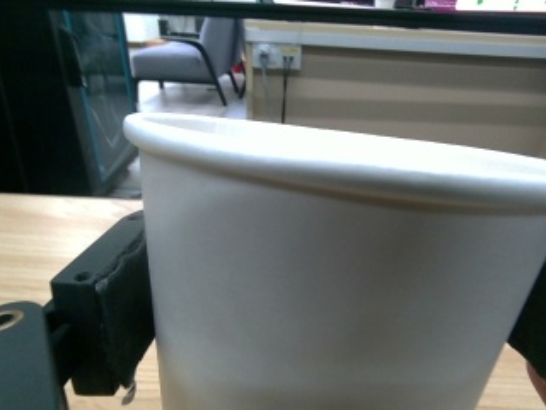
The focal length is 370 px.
<question>Which has the larger distance to the camera, the white paper cup located at (348, 274) or the point at (0, 200)?</question>
<answer>The point at (0, 200).</answer>
<question>Compute the depth of the point at (316, 265) in camera coordinates.</question>
<answer>5.1 centimetres.</answer>
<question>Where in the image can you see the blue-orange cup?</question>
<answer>No blue-orange cup in view, so I can't say.</answer>
<question>Given the point at (456, 192) and the point at (202, 89), return the one closer to the camera.</question>
<answer>The point at (456, 192).</answer>
